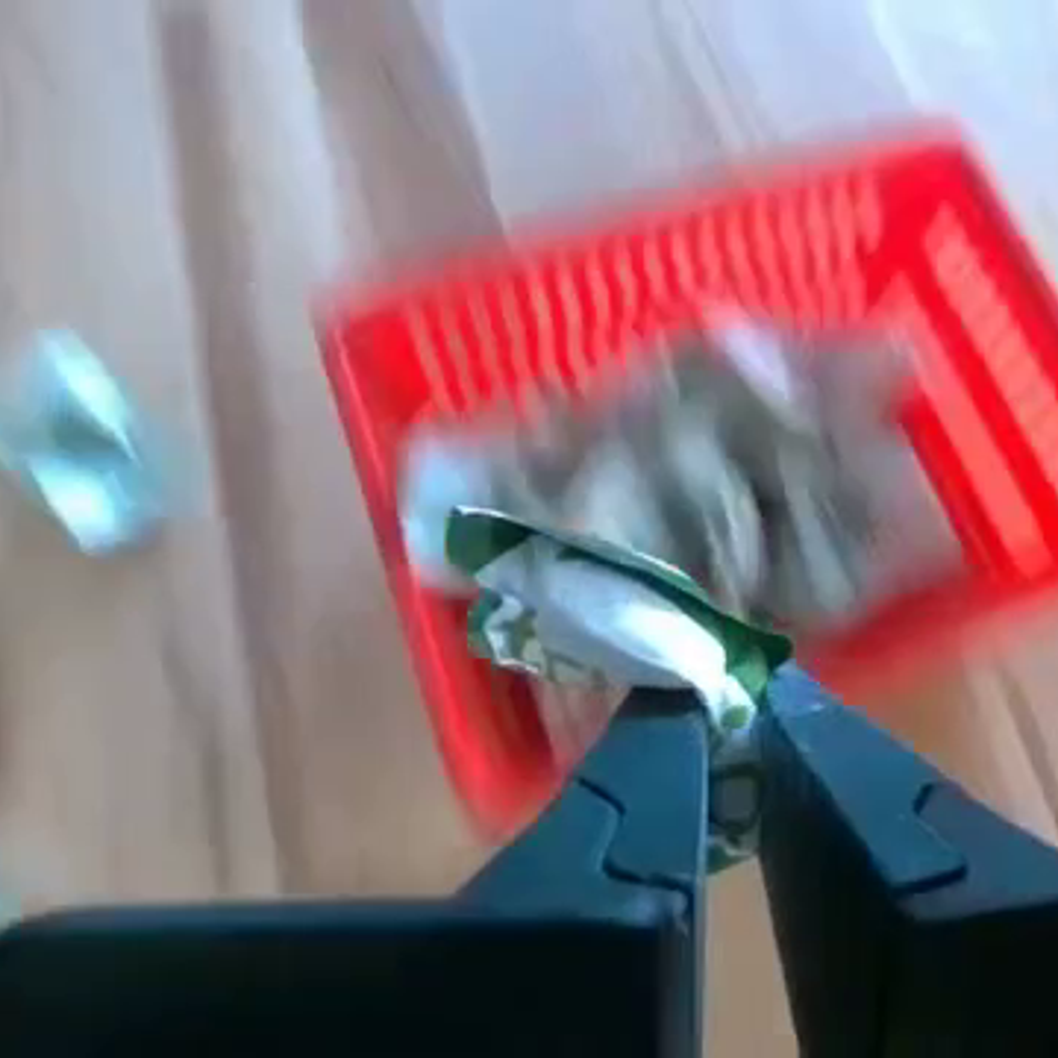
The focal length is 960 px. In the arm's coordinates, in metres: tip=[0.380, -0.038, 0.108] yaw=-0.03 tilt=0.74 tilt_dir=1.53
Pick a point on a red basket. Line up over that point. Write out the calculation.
Red basket: pixel (856, 236)
Spot straight below the gripper: (681, 801)
Offset right in the picture ~ 0.042 m
Offset up in the picture ~ 0.128 m
Picture right, in the arm's axes = (cos(yaw), sin(yaw)) = (cos(-0.03), sin(-0.03)) = (1.000, -0.030)
Picture up, in the arm's axes = (-sin(yaw), cos(yaw)) = (0.030, 1.000)
Move = offset right * picture right + offset up * picture up = 0.042 * (1.000, -0.030) + 0.128 * (0.030, 1.000) = (0.046, 0.127) m
New position = tip + move = (0.380, -0.038) + (0.046, 0.127) = (0.426, 0.089) m
Distance to move = sqrt(0.046**2 + 0.127**2) = 0.135 m
Lined up to begin with (within 0.02 m)? 0.135 >= 0.02, so no
